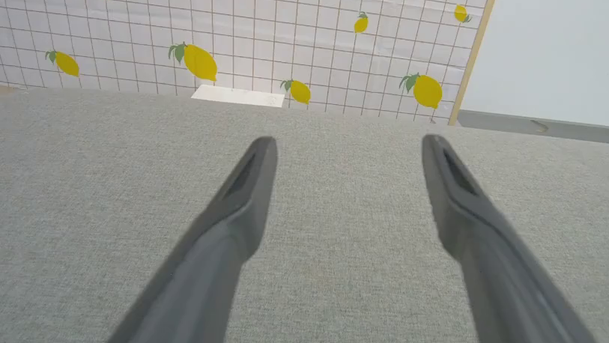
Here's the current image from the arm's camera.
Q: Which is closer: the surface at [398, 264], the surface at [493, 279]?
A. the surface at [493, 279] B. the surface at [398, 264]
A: A
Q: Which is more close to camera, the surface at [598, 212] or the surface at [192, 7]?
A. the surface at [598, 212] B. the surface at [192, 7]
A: A
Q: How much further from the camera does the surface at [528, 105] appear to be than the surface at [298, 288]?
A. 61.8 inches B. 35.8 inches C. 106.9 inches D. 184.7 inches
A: B
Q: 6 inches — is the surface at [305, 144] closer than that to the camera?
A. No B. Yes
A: A
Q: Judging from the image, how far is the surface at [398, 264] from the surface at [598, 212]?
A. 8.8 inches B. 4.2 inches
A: A
